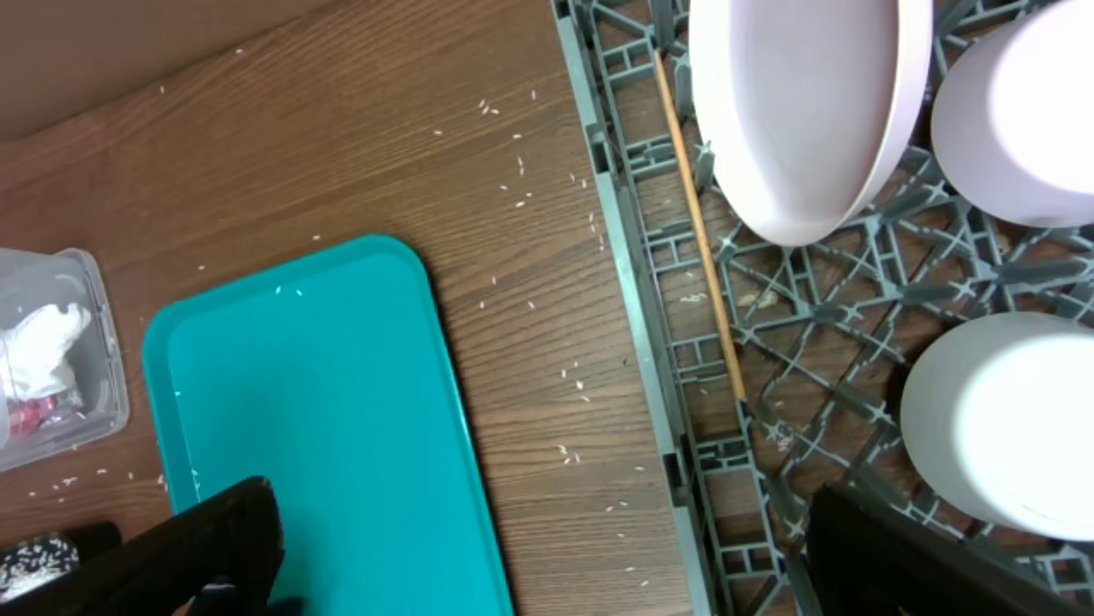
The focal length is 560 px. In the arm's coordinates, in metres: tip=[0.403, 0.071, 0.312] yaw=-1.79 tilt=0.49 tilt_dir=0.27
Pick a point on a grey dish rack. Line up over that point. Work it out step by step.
Grey dish rack: pixel (925, 266)
Spot straight below the gripper: (641, 371)
Gap right in the picture ~ 0.171 m
Gap up in the picture ~ 0.062 m
Picture right, in the arm's axes = (cos(yaw), sin(yaw)) = (cos(-1.79), sin(-1.79)) = (-0.217, -0.976)
Picture up, in the arm's axes = (-sin(yaw), cos(yaw)) = (0.976, -0.217)
Move = gap right * picture right + gap up * picture up = 0.171 * (-0.217, -0.976) + 0.062 * (0.976, -0.217) = (0.023, -0.180) m
Goal = tip + move = (0.403, 0.071) + (0.023, -0.180) = (0.426, -0.109) m
Distance to move = sqrt(0.023**2 + (-0.180)**2) = 0.181 m
Lined up before moving (within 0.02 m)? 0.181 >= 0.02, so no
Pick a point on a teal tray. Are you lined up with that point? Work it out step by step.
Teal tray: pixel (301, 379)
Spot straight below the gripper: (641, 371)
Gap right in the picture ~ -0.300 m
Gap up in the picture ~ -0.028 m
Picture right, in the arm's axes = (cos(yaw), sin(yaw)) = (cos(-1.79), sin(-1.79)) = (-0.217, -0.976)
Picture up, in the arm's axes = (-sin(yaw), cos(yaw)) = (0.976, -0.217)
Move = gap right * picture right + gap up * picture up = -0.300 * (-0.217, -0.976) + (-0.028) * (0.976, -0.217) = (0.038, 0.299) m
Goal = tip + move = (0.403, 0.071) + (0.038, 0.299) = (0.441, 0.370) m
Distance to move = sqrt(0.038**2 + 0.299**2) = 0.301 m
Lined up (within 0.02 m)? 0.301 >= 0.02, so no
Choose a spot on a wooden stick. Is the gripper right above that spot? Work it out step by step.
Wooden stick: pixel (662, 79)
Spot straight below the gripper: (641, 371)
Gap right in the picture ~ 0.008 m
Gap up in the picture ~ 0.191 m
Picture right, in the arm's axes = (cos(yaw), sin(yaw)) = (cos(-1.79), sin(-1.79)) = (-0.217, -0.976)
Picture up, in the arm's axes = (-sin(yaw), cos(yaw)) = (0.976, -0.217)
Move = gap right * picture right + gap up * picture up = 0.008 * (-0.217, -0.976) + 0.191 * (0.976, -0.217) = (0.185, -0.049) m
Goal = tip + move = (0.403, 0.071) + (0.185, -0.049) = (0.588, 0.022) m
Distance to move = sqrt(0.185**2 + (-0.049)**2) = 0.191 m
Lined up (within 0.02 m)? 0.191 >= 0.02, so no
